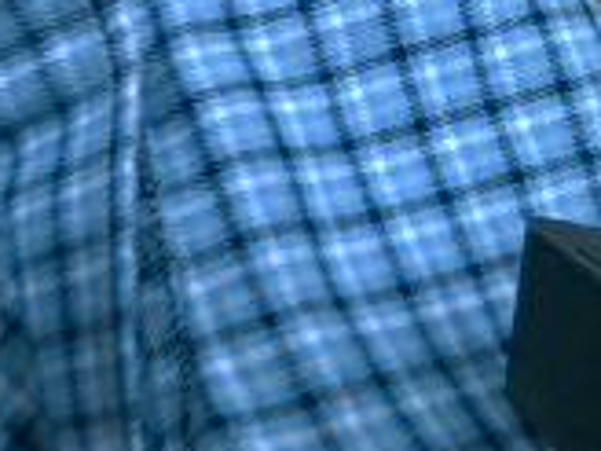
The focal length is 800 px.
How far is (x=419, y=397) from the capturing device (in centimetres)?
9.6

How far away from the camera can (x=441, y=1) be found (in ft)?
0.383

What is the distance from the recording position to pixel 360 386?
0.307ft

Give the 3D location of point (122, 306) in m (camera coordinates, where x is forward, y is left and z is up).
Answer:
(0.093, 0.021, -0.010)

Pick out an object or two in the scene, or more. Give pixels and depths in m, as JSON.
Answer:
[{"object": "cloth", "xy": [280, 141], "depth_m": 0.107}]

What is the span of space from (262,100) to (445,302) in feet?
0.117

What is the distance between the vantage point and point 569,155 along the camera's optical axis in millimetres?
119

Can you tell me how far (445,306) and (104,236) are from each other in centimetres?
4.4

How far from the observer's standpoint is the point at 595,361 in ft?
0.257

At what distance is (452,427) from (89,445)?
4.3 centimetres

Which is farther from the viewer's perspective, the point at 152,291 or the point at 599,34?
the point at 599,34

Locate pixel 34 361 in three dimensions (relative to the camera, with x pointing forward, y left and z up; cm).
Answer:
(10.7, 3.7, -1.9)

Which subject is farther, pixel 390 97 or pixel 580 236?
pixel 390 97

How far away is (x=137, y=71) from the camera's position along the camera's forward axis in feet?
0.341

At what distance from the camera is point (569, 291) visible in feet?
0.268

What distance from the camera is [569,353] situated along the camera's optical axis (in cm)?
8.2

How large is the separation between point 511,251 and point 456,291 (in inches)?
0.43
